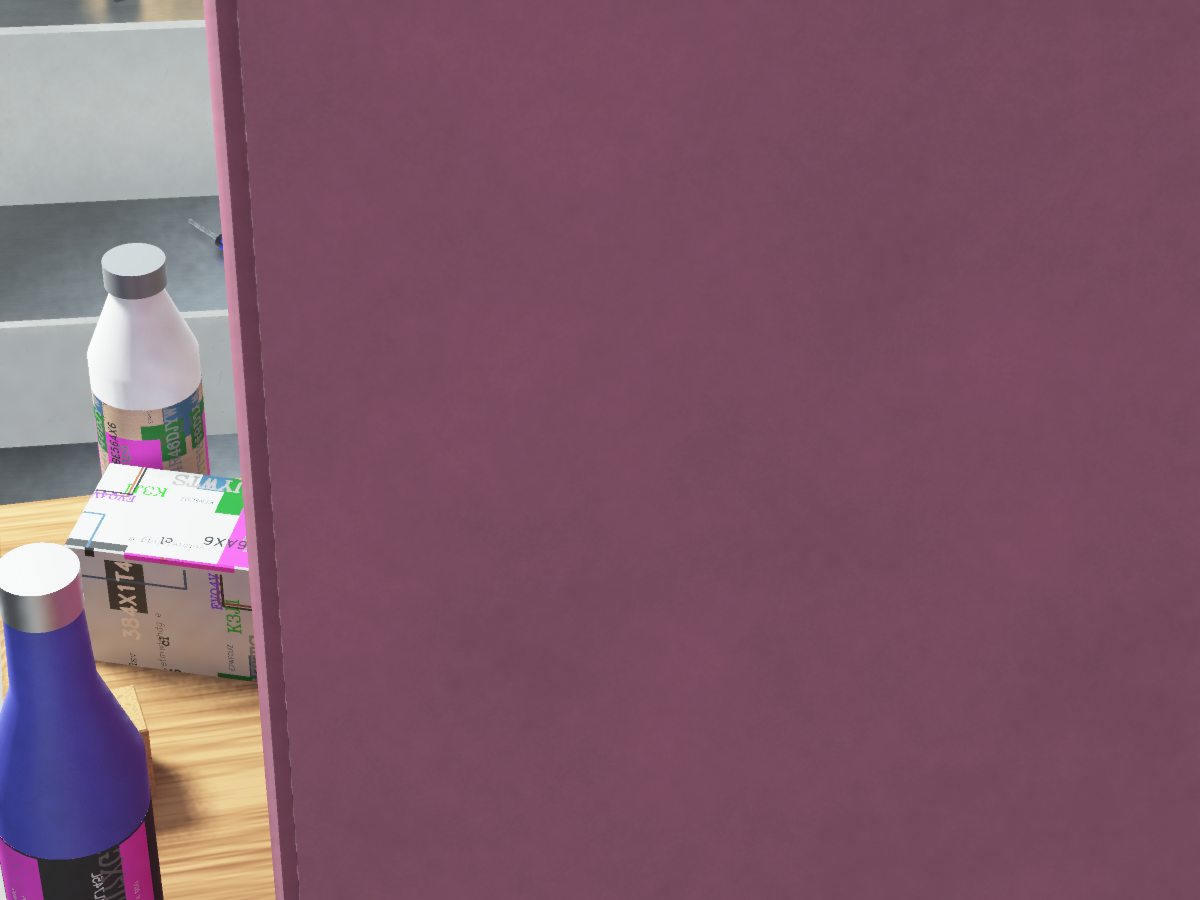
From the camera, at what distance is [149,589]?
1.10 m

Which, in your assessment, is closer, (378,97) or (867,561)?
(378,97)

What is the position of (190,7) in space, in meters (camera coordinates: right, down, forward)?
(-0.354, -0.383, 2.015)

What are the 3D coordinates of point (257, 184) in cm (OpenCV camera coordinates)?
(-6.0, -4.7, 41.0)

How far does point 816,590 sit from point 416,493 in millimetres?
91

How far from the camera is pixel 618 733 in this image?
1.654 feet

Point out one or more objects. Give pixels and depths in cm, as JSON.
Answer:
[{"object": "bottle", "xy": [145, 370], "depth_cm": 111.5}]

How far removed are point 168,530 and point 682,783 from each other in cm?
62.7

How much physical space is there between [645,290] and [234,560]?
67.7 cm

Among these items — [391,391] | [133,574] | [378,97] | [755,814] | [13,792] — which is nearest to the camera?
[378,97]

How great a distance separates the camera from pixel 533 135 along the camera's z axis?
16.28 inches

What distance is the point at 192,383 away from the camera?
1136mm

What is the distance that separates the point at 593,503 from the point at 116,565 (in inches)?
26.31

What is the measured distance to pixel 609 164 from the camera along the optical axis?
1.377 feet

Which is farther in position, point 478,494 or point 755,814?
point 755,814

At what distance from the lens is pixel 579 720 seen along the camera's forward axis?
19.68 inches

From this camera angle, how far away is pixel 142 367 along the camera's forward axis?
3.657ft

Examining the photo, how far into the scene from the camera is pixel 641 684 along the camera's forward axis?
1.630 ft
